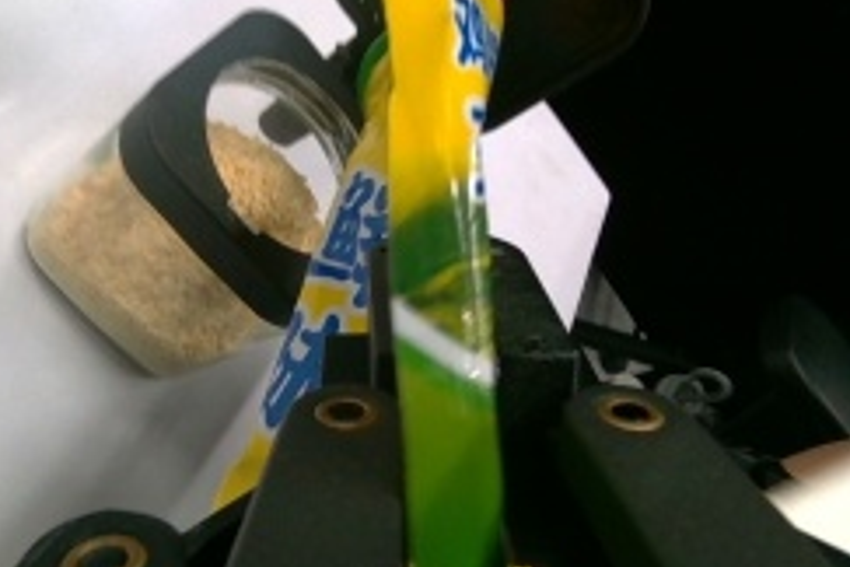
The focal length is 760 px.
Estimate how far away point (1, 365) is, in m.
0.215
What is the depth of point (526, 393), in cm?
8.2
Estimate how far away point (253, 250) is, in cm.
18.3
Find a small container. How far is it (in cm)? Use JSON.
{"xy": [176, 236], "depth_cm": 18.8}
